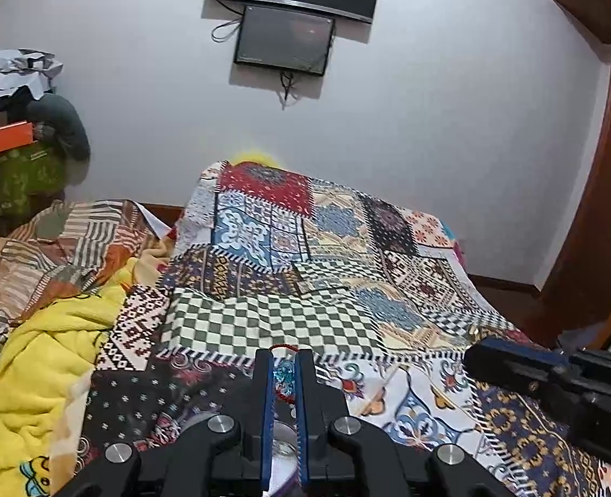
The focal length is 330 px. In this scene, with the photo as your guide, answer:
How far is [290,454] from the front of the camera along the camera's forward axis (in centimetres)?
22.7

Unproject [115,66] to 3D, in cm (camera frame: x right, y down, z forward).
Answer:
(-87.8, -89.1, 121.6)

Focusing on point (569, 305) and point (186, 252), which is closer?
point (186, 252)

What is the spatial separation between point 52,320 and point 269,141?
4.345ft

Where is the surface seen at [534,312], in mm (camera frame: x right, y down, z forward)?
(1598, 403, 1880)

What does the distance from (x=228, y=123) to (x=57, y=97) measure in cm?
84.0

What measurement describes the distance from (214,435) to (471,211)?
200.6 centimetres

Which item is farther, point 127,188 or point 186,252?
point 127,188

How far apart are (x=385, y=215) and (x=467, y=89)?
1.119 m

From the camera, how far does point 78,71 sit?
3.863 feet

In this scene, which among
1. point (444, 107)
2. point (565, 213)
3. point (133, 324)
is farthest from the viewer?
point (565, 213)

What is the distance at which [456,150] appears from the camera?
1.603 meters

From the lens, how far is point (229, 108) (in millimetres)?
1413

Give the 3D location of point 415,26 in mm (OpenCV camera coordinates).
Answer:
(542, -1083, 1290)

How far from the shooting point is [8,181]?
952 millimetres

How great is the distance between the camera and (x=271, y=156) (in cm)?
154.9

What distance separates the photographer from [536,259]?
2006 mm

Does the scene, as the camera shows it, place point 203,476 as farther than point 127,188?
No

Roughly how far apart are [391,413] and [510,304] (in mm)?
2070

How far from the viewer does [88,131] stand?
1331 millimetres

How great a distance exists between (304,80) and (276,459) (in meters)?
1.494

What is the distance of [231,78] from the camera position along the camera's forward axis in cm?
134.8

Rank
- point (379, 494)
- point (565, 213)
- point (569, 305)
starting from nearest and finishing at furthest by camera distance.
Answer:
point (379, 494)
point (569, 305)
point (565, 213)
